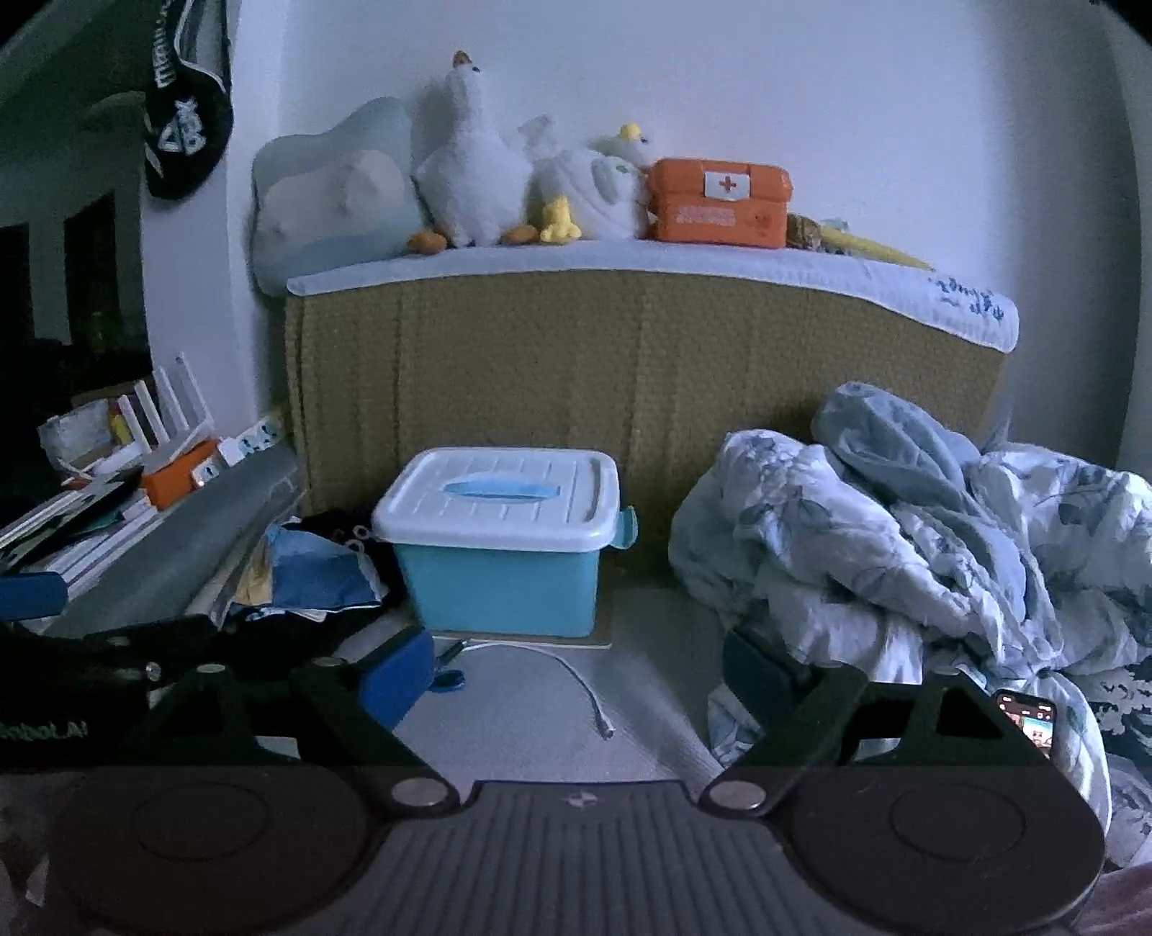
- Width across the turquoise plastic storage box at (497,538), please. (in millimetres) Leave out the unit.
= 268
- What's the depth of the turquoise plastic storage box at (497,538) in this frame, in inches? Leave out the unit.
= 20.5
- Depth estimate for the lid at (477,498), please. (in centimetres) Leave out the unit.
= 58.4
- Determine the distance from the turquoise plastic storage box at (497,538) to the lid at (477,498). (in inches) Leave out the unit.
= 3.2
